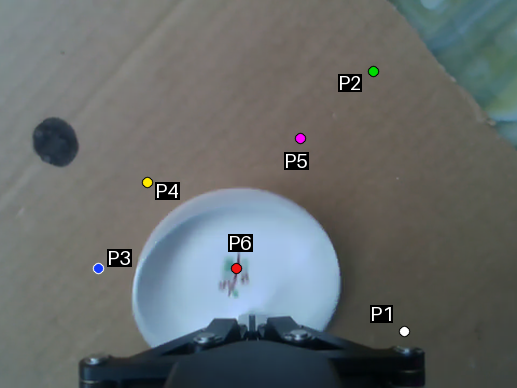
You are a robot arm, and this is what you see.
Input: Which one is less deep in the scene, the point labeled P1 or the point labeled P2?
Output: In the comparison between the point labeled P1 and the point labeled P2, the closer to the camera is the point labeled P2.
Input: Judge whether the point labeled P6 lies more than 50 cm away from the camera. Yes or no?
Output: No
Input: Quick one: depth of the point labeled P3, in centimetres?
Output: The picture puts the point labeled P3 at a depth of 25.3 cm.
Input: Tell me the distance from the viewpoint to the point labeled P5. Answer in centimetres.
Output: The camera sees the point labeled P5 at a depth of 24.3 cm.
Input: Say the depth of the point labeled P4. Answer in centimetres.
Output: Judging by eye, the point labeled P4 is 24.1 cm from the camera.
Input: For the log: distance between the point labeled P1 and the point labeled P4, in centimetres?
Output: The segment joining the point labeled P1 and the point labeled P4 has a length of 17.3 cm.
